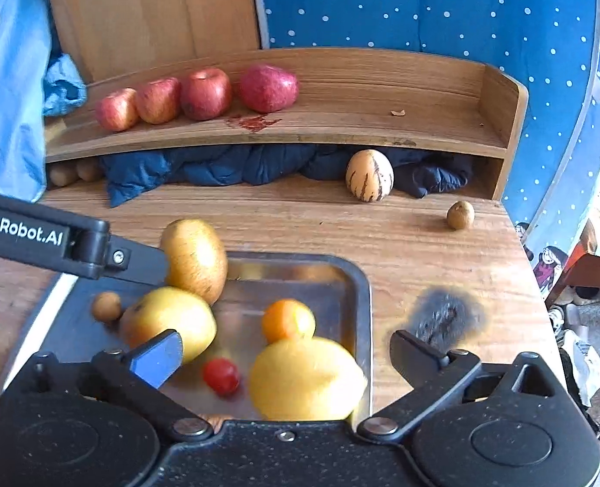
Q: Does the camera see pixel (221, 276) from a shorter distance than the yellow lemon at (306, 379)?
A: no
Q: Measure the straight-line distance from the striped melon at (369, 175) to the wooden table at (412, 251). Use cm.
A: about 8.4 centimetres
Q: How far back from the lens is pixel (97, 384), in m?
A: about 0.070 metres
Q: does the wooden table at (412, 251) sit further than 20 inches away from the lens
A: no
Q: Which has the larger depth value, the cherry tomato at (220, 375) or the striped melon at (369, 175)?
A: the striped melon
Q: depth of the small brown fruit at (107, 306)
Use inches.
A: about 9.0 inches
